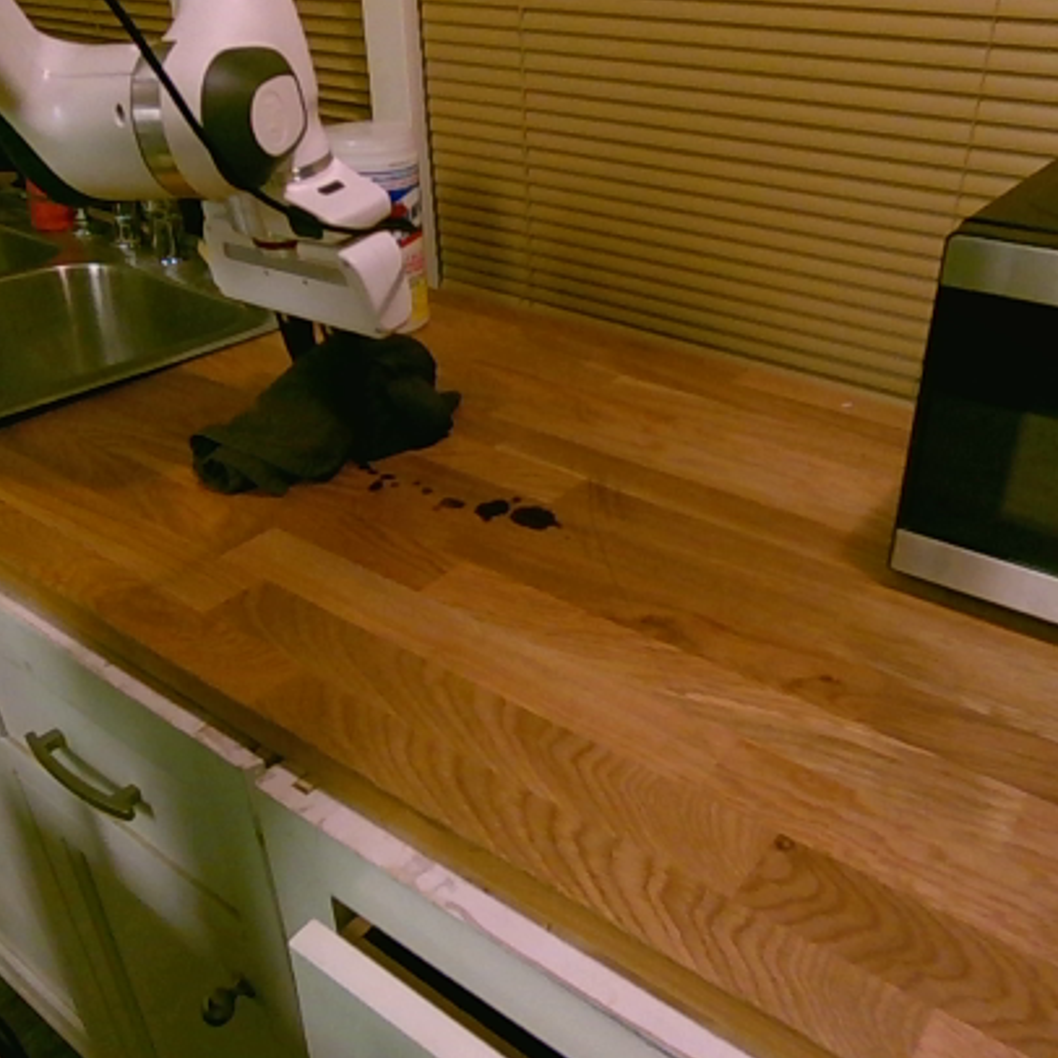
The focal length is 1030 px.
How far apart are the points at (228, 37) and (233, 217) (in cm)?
14.8
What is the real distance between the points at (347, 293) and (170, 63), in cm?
19.8
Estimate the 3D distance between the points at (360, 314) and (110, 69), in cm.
22.5
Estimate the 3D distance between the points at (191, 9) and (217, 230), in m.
0.204
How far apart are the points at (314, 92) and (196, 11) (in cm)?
10.3
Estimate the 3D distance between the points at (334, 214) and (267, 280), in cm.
12.7
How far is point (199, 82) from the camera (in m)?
0.614
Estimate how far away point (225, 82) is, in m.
0.619
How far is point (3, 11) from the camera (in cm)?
59.1
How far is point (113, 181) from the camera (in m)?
0.655
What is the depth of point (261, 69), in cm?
63.8
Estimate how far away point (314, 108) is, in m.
0.739
